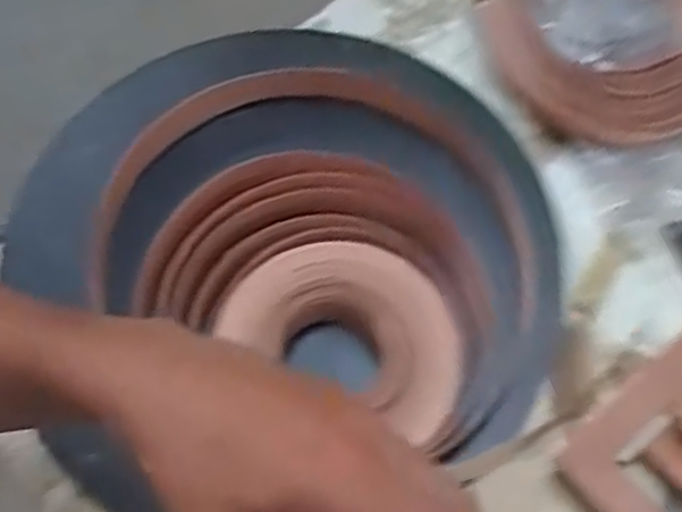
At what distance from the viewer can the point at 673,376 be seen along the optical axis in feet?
2.04

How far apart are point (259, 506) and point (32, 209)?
550mm

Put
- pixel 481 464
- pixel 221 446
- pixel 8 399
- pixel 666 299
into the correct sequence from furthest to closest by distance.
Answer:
pixel 666 299 > pixel 481 464 > pixel 8 399 > pixel 221 446

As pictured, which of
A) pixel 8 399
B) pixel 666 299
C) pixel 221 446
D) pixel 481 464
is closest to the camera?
pixel 221 446

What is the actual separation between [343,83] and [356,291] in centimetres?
22.6

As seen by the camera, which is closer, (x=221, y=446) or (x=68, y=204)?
(x=221, y=446)

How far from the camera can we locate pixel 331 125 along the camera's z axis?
766 mm

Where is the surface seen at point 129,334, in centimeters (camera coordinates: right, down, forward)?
(-8.9, 3.3, 33.8)

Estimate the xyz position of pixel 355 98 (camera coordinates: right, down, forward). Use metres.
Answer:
(0.014, -0.148, 0.762)

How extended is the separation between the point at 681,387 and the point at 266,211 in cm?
34.9

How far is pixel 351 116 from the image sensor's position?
0.76 m

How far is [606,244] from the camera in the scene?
28.80 inches

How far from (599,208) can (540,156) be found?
8.3cm

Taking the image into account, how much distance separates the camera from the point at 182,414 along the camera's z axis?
306mm

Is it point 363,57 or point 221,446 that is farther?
point 363,57

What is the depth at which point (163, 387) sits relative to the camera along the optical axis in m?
0.31

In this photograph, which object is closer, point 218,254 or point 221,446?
point 221,446

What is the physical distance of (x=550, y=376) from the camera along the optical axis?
667 millimetres

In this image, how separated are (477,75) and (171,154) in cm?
31.4

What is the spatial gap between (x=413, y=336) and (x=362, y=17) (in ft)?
1.24

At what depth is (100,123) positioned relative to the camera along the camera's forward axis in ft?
2.48

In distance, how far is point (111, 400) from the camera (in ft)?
1.04

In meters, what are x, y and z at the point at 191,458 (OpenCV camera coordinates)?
(-0.056, 0.075, 0.300)
